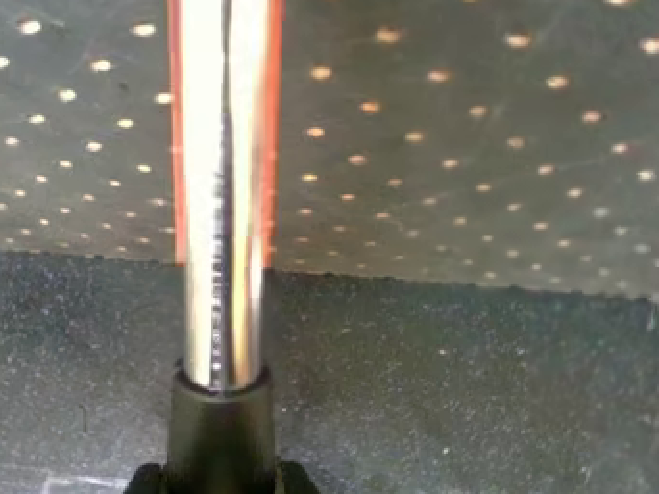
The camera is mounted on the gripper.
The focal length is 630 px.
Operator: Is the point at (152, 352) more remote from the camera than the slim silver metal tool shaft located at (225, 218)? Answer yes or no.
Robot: yes
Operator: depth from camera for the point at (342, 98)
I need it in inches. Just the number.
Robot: 6.3
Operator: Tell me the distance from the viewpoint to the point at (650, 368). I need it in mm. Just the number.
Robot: 280
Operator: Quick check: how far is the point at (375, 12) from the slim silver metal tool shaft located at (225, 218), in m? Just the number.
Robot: 0.075
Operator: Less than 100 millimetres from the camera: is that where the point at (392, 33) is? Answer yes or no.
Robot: no
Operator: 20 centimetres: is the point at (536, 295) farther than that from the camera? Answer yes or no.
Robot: yes
